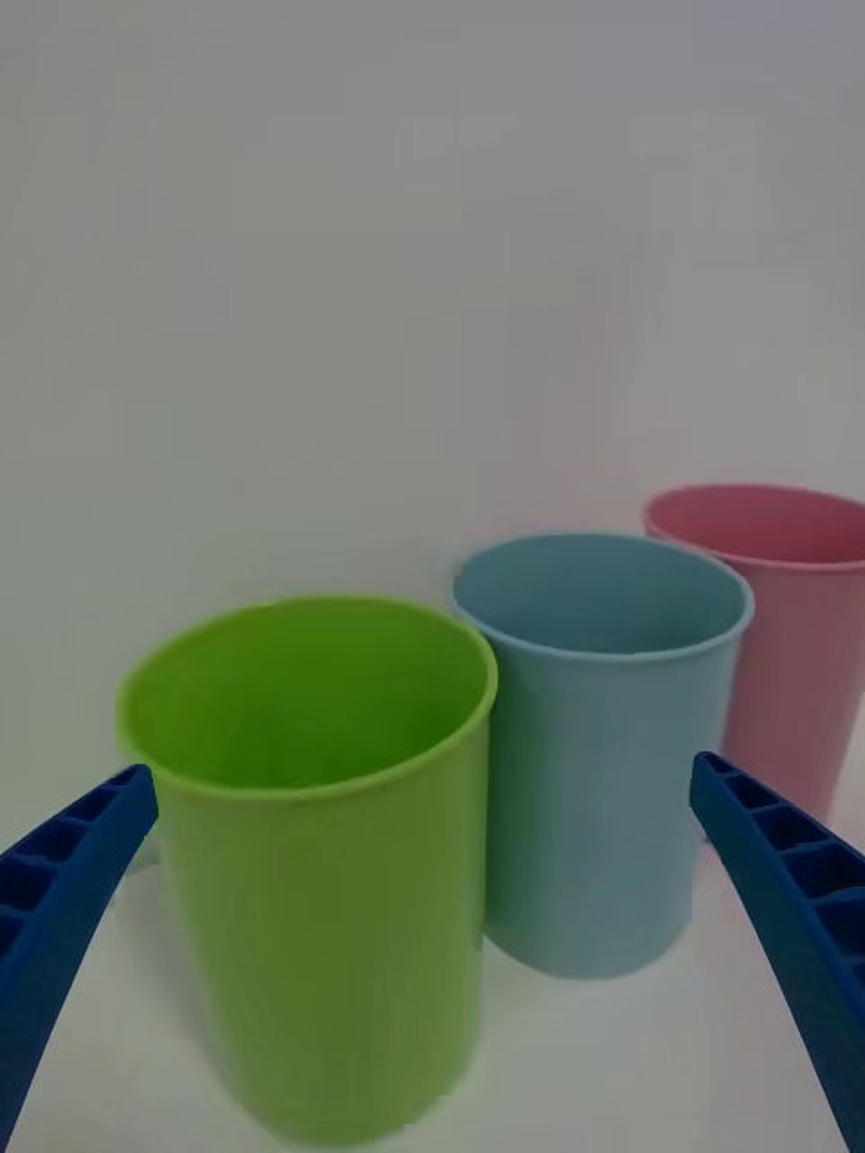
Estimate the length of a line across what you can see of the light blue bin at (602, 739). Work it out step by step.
Physical size ≈ 26.1 cm
Opposite edges: (596, 533), (640, 967)
Size in pixels = √((640 − 596)² + (967 − 533)²) = 436 px
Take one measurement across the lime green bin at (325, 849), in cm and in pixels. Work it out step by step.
Physical size ≈ 13.8 cm
Opposite edges: (168, 871), (483, 871)
Size in pixels = 483 − 168 = 315 px
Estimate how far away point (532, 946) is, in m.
0.41
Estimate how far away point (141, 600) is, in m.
0.44
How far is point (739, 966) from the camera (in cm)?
41.2
